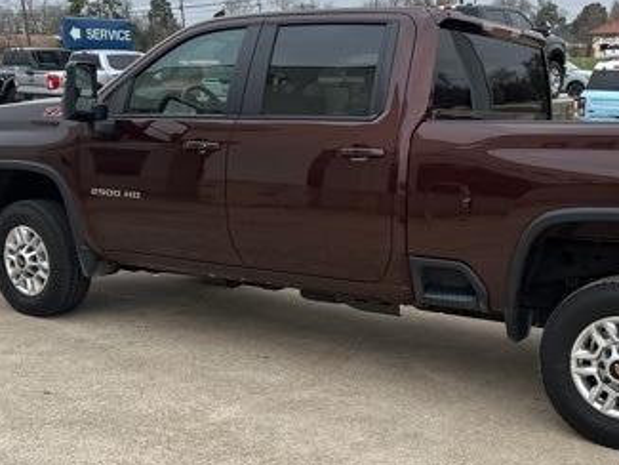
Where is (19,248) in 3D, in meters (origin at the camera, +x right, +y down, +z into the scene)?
(-1.84, 0.11, 6.17)

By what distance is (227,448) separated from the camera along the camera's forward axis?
13.1 feet

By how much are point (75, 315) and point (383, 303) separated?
2506 millimetres

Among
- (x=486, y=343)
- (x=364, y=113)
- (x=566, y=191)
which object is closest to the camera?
(x=566, y=191)

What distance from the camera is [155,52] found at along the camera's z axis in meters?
5.41

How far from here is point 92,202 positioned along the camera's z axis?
5.71 m

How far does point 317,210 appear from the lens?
15.4ft

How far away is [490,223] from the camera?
162 inches

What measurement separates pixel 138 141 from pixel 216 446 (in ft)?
6.87

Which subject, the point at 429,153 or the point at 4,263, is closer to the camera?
the point at 429,153

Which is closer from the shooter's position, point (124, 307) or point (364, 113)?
point (364, 113)

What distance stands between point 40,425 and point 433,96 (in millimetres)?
2389

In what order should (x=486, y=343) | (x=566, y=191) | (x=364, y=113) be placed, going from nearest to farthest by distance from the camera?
(x=566, y=191) < (x=364, y=113) < (x=486, y=343)

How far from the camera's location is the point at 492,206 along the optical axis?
4.10 m

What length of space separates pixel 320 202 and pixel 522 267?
113 centimetres

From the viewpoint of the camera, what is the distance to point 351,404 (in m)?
4.51

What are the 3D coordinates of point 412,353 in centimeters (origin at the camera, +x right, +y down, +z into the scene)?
(60, 71, 534)

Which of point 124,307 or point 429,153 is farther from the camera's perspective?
point 124,307

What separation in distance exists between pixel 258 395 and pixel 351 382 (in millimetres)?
512

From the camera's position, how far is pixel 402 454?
12.8ft

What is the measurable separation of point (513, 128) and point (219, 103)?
5.84 feet

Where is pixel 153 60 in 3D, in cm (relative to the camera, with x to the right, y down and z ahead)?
(-88, -97, 545)

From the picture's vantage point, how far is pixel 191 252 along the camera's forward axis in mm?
5349
